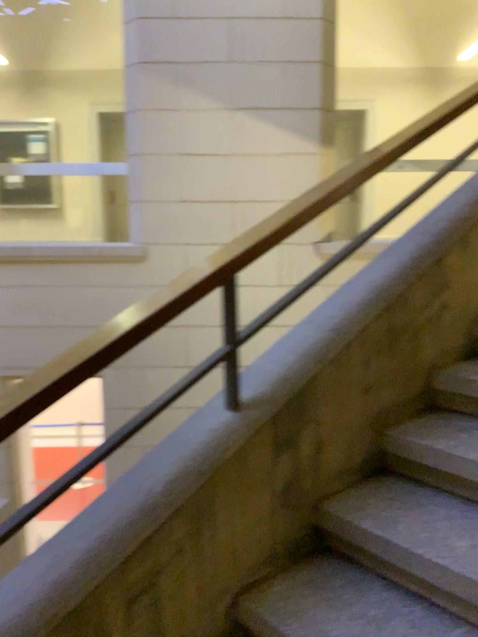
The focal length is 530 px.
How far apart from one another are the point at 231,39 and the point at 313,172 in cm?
137

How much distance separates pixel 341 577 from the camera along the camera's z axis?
4.96 ft

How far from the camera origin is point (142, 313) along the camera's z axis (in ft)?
4.17

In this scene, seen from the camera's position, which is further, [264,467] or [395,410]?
[395,410]

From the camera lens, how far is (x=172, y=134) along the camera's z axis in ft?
16.0

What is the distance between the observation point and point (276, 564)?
1.54m

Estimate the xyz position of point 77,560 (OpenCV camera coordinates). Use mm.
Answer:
(-375, 580, 1247)

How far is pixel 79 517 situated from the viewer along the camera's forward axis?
136cm

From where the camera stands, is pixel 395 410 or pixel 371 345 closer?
pixel 371 345

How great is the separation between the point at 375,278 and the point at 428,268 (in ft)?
0.62

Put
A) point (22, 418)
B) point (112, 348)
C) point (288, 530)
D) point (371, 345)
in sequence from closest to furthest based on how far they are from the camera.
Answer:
1. point (22, 418)
2. point (112, 348)
3. point (288, 530)
4. point (371, 345)

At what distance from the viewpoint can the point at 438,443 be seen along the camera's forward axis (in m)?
1.71

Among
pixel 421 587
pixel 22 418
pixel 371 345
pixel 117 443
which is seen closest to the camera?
pixel 22 418

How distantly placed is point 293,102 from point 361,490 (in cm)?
398

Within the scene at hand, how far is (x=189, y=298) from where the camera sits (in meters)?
1.36

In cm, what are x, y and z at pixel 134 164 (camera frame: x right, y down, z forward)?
(-96, -136, 493)

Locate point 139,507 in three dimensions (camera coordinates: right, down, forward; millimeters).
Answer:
(-245, 488, 1330)

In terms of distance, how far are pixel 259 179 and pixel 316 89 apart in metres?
0.93

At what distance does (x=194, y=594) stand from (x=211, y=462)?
0.33 m

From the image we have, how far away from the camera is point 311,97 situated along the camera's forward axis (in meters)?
4.82

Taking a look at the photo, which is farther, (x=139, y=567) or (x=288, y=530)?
(x=288, y=530)

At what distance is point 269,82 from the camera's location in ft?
15.8

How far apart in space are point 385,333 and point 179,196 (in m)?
3.53
